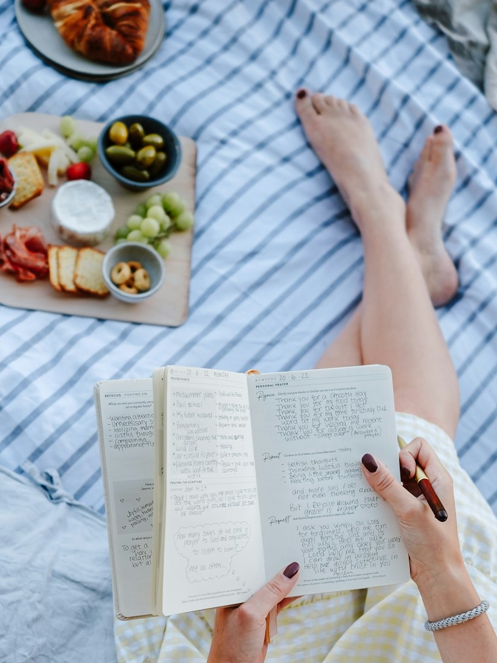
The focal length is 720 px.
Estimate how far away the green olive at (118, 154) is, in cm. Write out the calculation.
Edges: (106, 155), (135, 155)
Physical size ≈ 5.1 cm
Apparent size = 135 − 106 = 29 px
Depth = focal length × physical size ÷ apparent size = 720 × 5.1 ÷ 29 = 126.6 cm
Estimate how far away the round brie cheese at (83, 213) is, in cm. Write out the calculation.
Edges: (83, 179), (83, 246)
Physical size ≈ 11.3 cm
Apparent size = 246 − 179 = 67 px
Depth = focal length × physical size ÷ apparent size = 720 × 11.3 ÷ 67 = 121.4 cm
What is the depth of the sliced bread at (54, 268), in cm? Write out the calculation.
Edges: (53, 245), (56, 290)
Physical size ≈ 7.5 cm
Apparent size = √((56 − 53)² + (290 − 245)²) = 45 px
Depth = focal length × physical size ÷ apparent size = 720 × 7.5 ÷ 45 = 120.0 cm
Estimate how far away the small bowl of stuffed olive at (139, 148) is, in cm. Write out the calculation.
Edges: (98, 152), (181, 152)
Physical size ≈ 14.7 cm
Apparent size = 181 − 98 = 83 px
Depth = focal length × physical size ÷ apparent size = 720 × 14.7 ÷ 83 = 127.5 cm
